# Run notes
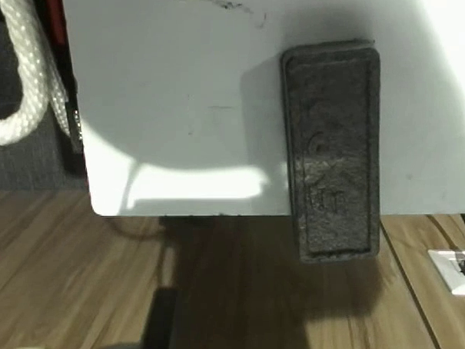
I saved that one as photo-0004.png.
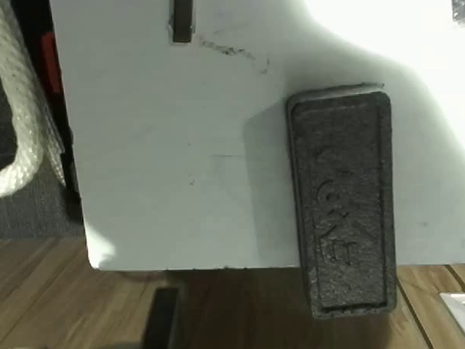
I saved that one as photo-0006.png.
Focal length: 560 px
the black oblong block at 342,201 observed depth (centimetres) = 30
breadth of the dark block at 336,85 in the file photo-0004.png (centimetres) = 5
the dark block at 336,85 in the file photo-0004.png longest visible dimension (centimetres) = 13
